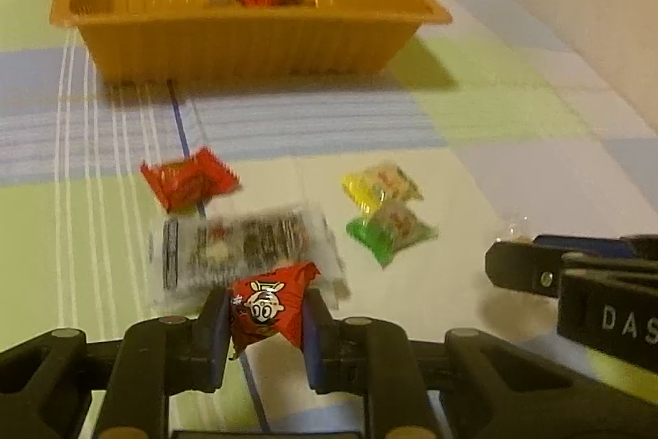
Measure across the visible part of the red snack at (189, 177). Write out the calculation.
Actual size ≈ 2.4 cm
Opposite edges: (185, 159), (196, 203)
Size in pixels = √((196 - 185)² + (203 - 159)²) = 45 px
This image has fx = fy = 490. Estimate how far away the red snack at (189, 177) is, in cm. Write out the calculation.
Distance from the camera = focal length × actual size / size in pixels = 490 × 2.4 / 45 = 26.1 cm
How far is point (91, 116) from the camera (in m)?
0.294
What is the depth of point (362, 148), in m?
0.306
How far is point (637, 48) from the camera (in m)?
0.405
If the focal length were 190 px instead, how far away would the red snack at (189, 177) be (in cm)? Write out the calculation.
Distance from the camera = focal length × actual size / size in pixels = 190 × 2.4 / 45 = 10.1 cm
